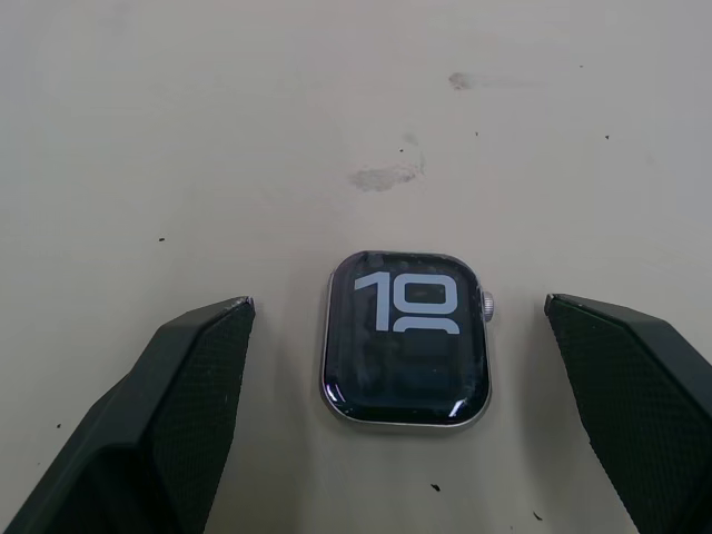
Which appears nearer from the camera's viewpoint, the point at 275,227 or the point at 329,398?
the point at 329,398

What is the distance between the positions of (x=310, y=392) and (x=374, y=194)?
0.06 meters

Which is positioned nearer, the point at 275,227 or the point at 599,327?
the point at 599,327

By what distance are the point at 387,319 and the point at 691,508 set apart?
0.189ft

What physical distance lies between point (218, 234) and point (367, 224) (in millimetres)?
39

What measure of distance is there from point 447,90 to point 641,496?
119mm

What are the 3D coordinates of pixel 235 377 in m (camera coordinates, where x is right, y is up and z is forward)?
(-0.022, -0.021, 0.081)

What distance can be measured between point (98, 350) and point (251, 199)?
0.171 ft

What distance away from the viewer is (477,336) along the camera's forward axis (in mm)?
95

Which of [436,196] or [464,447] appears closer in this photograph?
[464,447]

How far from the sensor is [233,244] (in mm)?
112

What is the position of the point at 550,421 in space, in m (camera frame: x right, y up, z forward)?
(0.042, -0.034, 0.094)

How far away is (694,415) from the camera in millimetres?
60

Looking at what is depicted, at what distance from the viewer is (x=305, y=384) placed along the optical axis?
0.315 feet

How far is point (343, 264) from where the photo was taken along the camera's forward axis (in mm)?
104

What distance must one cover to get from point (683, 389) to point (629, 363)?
11 mm

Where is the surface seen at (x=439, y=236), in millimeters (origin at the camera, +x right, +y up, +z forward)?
(22, 7, 113)

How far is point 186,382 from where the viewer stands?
6.5 cm

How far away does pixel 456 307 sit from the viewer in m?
0.10

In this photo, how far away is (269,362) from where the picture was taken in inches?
3.87

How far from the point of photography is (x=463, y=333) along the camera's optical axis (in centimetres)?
9.4
